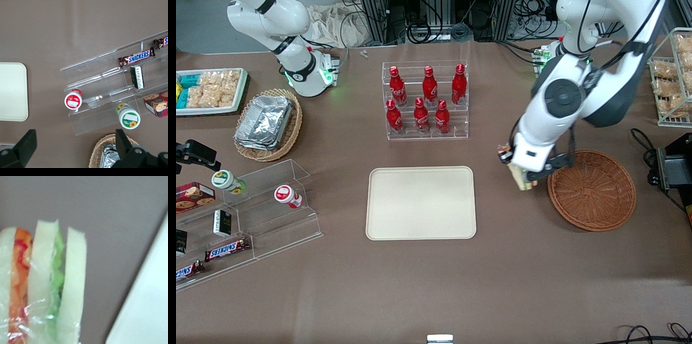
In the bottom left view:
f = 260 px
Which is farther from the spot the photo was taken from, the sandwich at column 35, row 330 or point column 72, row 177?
point column 72, row 177

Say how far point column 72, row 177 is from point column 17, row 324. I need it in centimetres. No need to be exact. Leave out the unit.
30

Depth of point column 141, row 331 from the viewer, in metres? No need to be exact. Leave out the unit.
0.39

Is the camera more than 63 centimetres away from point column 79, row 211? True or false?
False

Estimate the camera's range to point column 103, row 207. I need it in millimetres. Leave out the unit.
373

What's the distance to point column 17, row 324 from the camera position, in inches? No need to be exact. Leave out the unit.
4

